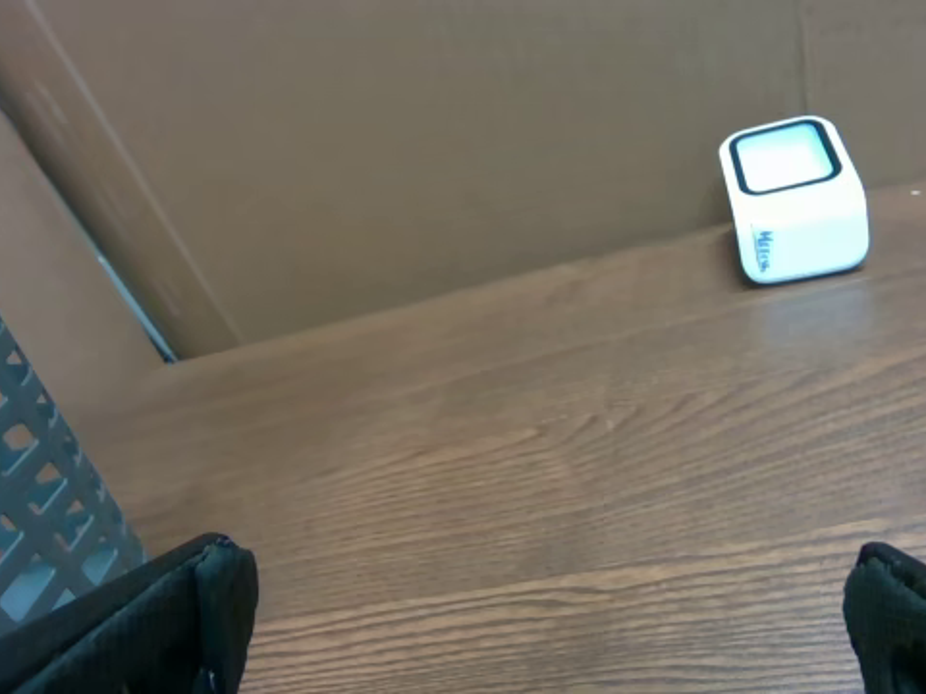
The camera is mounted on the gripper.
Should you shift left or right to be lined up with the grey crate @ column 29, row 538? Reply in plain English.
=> I'd say left.
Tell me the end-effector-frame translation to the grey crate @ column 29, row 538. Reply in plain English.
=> Go 8.5 inches to the left, 4.5 inches down and 5.0 inches forward.
